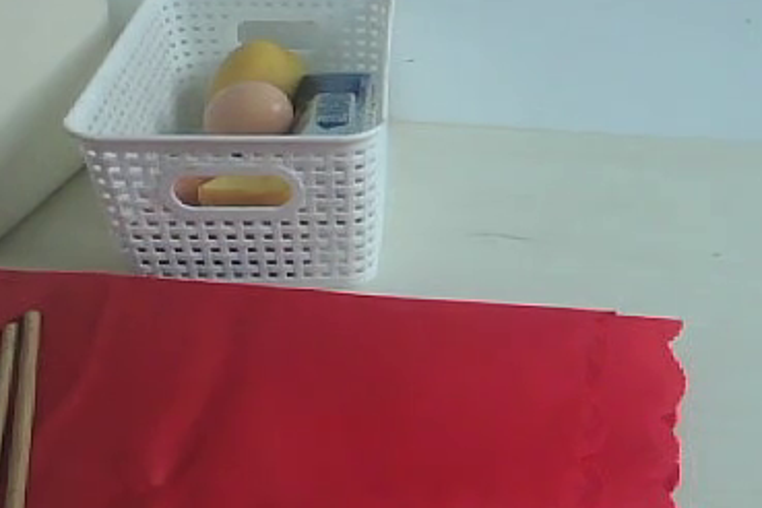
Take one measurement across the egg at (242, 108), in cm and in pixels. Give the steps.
True size ≈ 4.9 cm
Edges: (207, 108), (292, 108)
Apparent size = 292 − 207 = 85 px
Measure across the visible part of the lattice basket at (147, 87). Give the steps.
True size ≈ 14.7 cm
Edges: (66, 124), (384, 137)
Apparent size = √((384 − 66)² + (137 − 124)²) = 318 px
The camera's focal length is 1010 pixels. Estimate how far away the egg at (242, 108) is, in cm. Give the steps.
Distance from the camera = focal length × true size ÷ apparent size = 1010 × 4.9 ÷ 85 = 58.2 cm
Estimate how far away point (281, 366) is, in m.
0.46
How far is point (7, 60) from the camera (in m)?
0.50
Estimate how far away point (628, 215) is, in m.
0.59
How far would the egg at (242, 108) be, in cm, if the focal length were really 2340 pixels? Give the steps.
Distance from the camera = focal length × true size ÷ apparent size = 2340 × 4.9 ÷ 85 = 134.9 cm
